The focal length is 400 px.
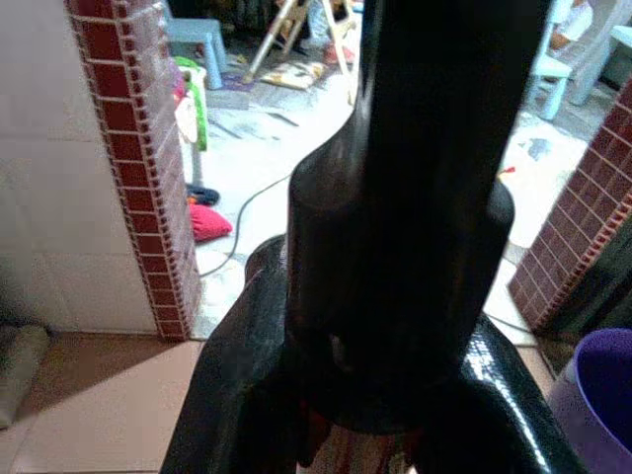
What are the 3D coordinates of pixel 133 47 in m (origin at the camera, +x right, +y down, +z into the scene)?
(-0.250, -0.254, 0.542)

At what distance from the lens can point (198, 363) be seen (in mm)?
64

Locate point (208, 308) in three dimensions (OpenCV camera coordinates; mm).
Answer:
(-277, 184, 1010)

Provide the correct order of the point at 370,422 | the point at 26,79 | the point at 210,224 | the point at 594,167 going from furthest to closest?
the point at 210,224
the point at 594,167
the point at 26,79
the point at 370,422

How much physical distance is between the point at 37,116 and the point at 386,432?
0.72 metres

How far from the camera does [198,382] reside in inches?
2.37

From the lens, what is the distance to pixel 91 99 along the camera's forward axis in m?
0.58

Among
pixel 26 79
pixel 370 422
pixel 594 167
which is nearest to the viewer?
pixel 370 422

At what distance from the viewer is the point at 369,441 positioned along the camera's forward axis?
0.204 feet

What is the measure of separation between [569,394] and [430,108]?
744 millimetres

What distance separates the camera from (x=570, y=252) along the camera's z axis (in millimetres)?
921

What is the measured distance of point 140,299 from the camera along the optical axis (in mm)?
860

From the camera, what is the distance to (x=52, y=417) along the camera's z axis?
0.79 metres

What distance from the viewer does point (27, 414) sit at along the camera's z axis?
789mm

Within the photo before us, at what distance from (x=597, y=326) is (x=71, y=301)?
1231mm

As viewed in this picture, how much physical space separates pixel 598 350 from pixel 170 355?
0.85 meters

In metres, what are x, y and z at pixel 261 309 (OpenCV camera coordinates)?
(-0.009, 0.012, 0.064)

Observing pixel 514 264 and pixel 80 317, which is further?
pixel 514 264

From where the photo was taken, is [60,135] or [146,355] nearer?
[60,135]

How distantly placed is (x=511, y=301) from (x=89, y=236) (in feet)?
3.42

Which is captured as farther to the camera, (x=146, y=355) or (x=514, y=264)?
(x=514, y=264)

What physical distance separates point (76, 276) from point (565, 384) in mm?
922

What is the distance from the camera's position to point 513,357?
0.06m
